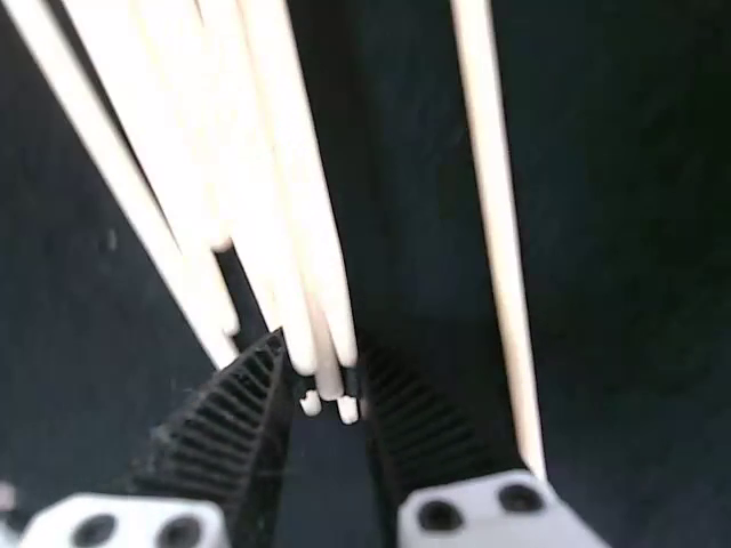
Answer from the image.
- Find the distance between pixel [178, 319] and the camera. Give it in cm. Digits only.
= 12.2
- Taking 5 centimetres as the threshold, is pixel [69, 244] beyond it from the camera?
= yes
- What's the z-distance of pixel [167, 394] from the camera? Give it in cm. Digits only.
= 13.1
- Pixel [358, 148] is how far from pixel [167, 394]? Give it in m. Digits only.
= 0.078
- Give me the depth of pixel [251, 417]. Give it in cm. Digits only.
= 9.6
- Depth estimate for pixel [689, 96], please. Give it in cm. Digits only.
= 10.2
